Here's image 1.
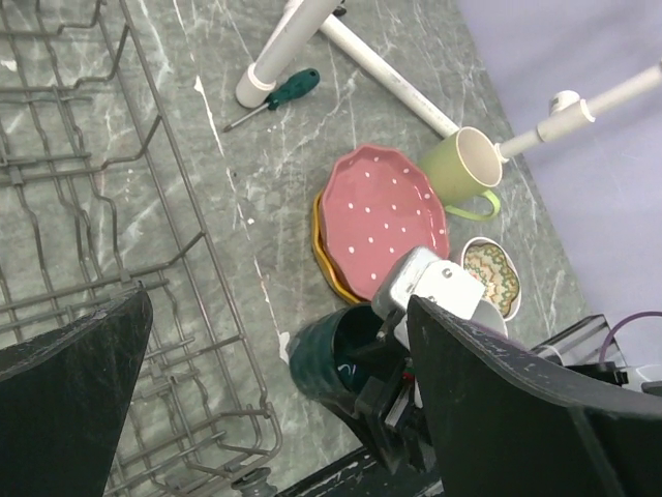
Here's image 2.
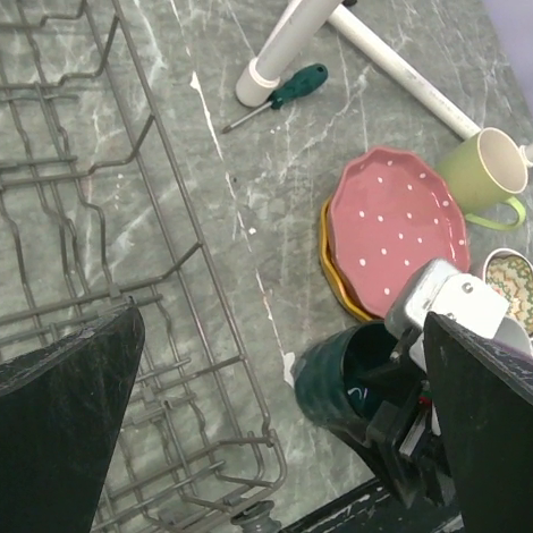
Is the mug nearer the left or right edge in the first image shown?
Right.
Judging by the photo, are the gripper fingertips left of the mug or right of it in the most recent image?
Left.
